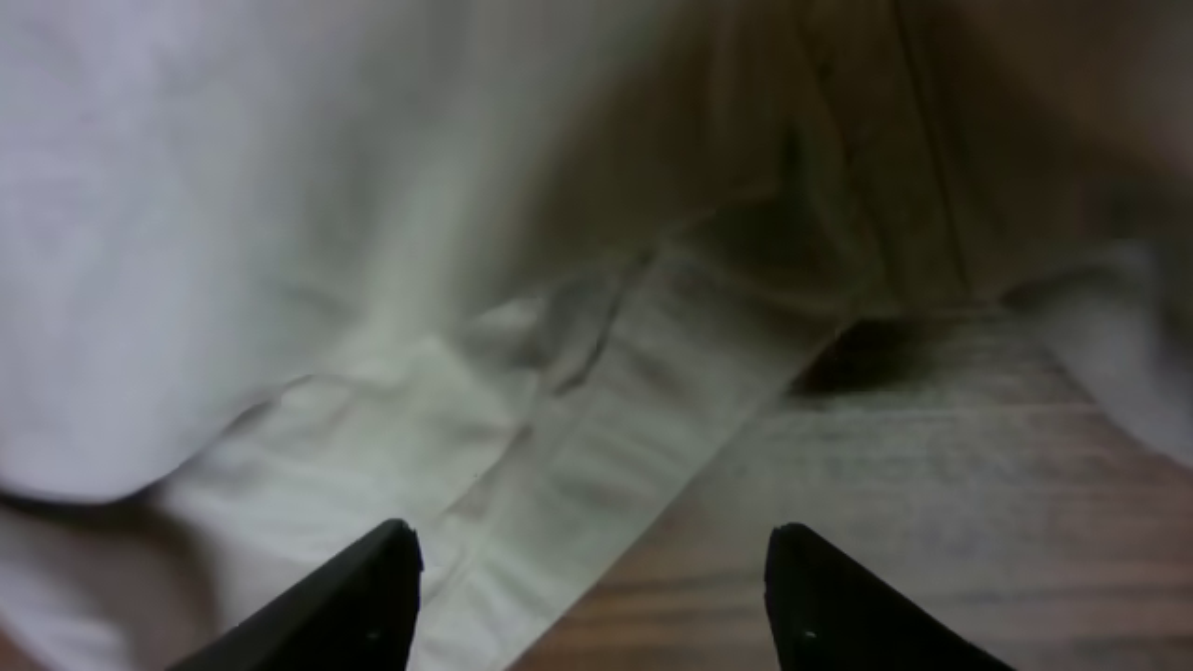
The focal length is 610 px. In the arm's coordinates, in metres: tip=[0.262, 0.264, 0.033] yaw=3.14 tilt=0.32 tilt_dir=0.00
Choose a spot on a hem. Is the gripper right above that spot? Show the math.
Hem: at (616, 390)
Spot straight below the gripper: (647, 430)
Error right in the picture: about -0.007 m
Error up in the picture: about 0.008 m
Picture right, in the arm's axes = (cos(yaw), sin(yaw)) = (cos(3.14), sin(3.14)) = (-1.000, 0.002)
Picture up, in the arm's axes = (-sin(yaw), cos(yaw)) = (-0.002, -1.000)
Move = error right * picture right + error up * picture up = -0.007 * (-1.000, 0.002) + 0.008 * (-0.002, -1.000) = (0.007, -0.008) m
Target = tip + move = (0.262, 0.264) + (0.007, -0.008) = (0.269, 0.256) m
Distance to move = sqrt(0.007^2 + (-0.008)^2) = 0.011 m
Lined up (within 0.02 m)? 0.011 < 0.02, so yes
